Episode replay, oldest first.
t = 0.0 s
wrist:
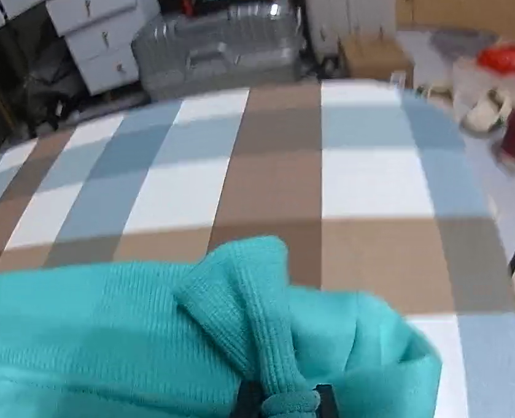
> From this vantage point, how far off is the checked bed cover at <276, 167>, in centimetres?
Approximately 22.2cm
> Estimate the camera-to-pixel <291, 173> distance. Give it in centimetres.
Approximately 21.5cm
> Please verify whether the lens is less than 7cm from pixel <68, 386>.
No
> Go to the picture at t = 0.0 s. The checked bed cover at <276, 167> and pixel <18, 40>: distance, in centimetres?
Approximately 163.4cm
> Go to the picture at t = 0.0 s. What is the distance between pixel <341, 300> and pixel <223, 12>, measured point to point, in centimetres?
Approximately 94.2cm
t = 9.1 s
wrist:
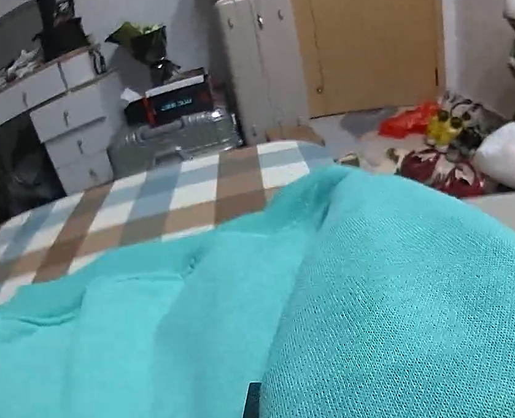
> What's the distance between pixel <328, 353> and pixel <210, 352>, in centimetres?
Approximately 10.0cm
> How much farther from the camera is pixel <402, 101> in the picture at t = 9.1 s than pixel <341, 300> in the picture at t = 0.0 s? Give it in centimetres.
182.1cm
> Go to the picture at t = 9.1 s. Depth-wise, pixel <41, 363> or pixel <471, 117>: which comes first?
Pixel <41, 363>
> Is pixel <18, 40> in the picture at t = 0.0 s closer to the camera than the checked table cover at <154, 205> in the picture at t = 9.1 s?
No
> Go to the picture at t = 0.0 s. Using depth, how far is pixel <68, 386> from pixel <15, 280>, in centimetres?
Approximately 8.4cm
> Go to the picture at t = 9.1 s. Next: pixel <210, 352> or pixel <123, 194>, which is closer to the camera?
Pixel <210, 352>
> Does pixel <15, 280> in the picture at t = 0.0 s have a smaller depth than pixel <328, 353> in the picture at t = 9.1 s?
No
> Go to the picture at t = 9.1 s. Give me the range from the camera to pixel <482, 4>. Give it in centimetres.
Approximately 140.1cm
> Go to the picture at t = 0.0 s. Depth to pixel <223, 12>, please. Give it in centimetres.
Approximately 88.1cm
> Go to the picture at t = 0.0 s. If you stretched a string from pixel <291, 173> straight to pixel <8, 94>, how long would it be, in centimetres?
Approximately 173.6cm
